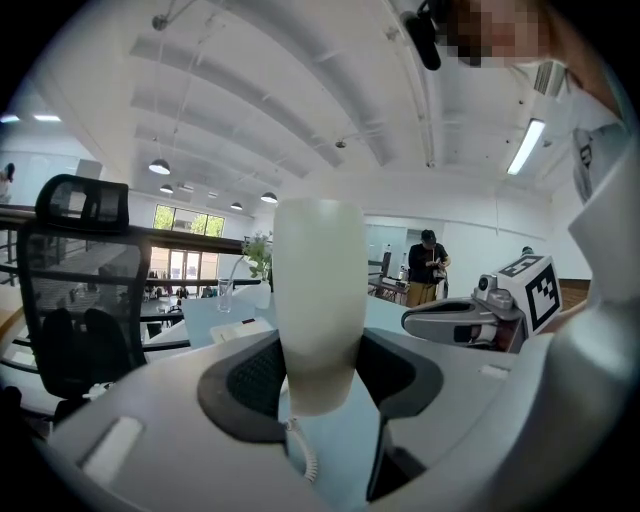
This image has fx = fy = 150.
Of point (315, 120) and point (379, 229), the one farther from the camera is point (379, 229).
Of point (304, 147) and point (304, 358), the one farther from the camera is point (304, 147).
Of point (259, 125) and point (282, 301), the one farther from the camera is point (259, 125).
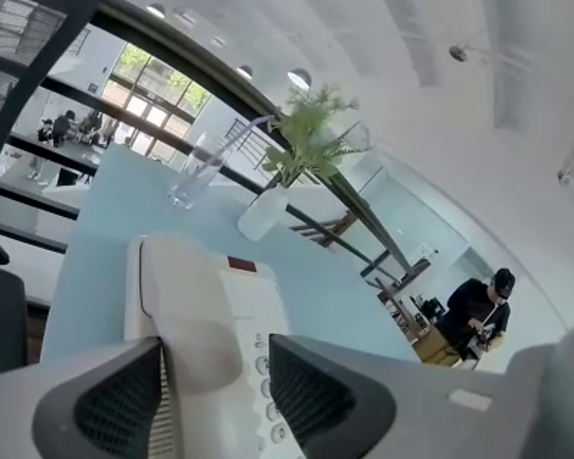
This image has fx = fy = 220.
Of point (125, 213) and point (256, 315), the one farther from the camera is point (125, 213).
Of point (193, 187) and point (150, 95), the one farther from the camera is point (150, 95).
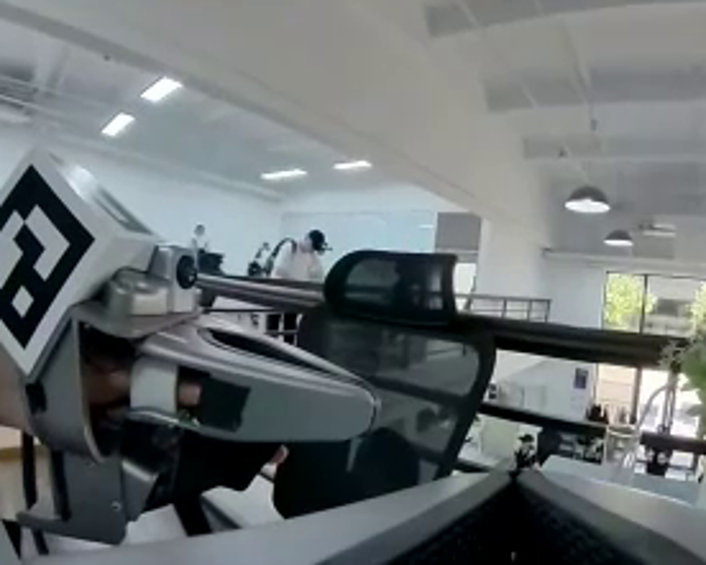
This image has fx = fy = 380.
Of point (395, 287) and point (620, 24), the one farther from the camera is point (620, 24).
Of point (226, 113) and point (328, 106), the one farther from the camera is point (226, 113).
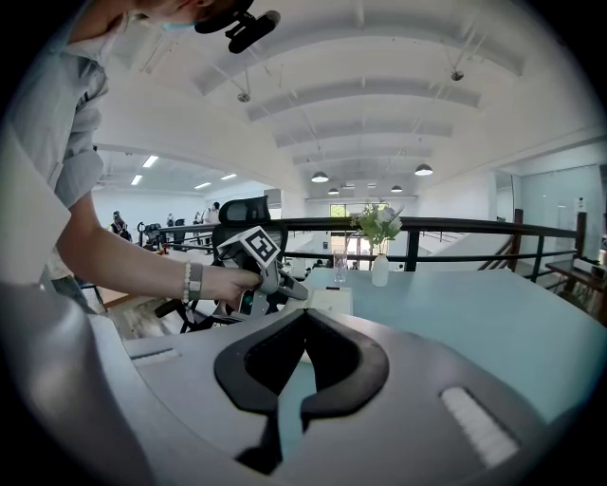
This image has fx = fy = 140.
Of point (351, 167) and point (403, 144), the one farther from the camera is point (351, 167).
Of point (382, 158) and point (285, 122), the one farther from the camera is point (382, 158).
